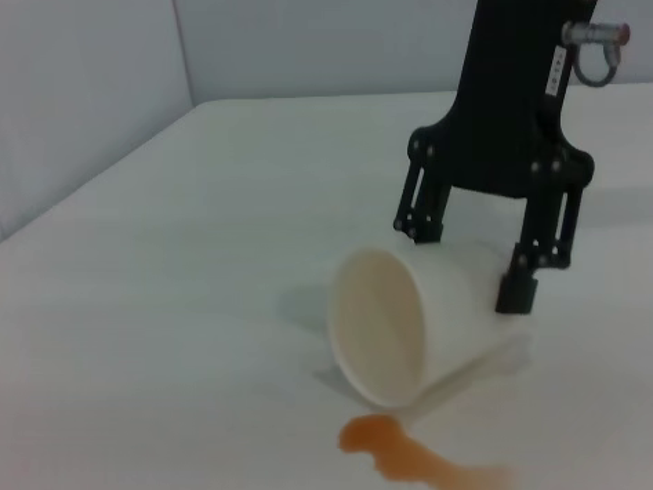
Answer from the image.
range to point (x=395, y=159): 71.7cm
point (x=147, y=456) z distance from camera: 37.3cm
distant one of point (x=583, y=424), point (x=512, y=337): Point (x=512, y=337)
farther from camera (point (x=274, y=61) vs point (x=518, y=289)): Point (x=274, y=61)
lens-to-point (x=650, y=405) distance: 38.4cm
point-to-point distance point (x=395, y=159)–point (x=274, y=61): 25.2cm
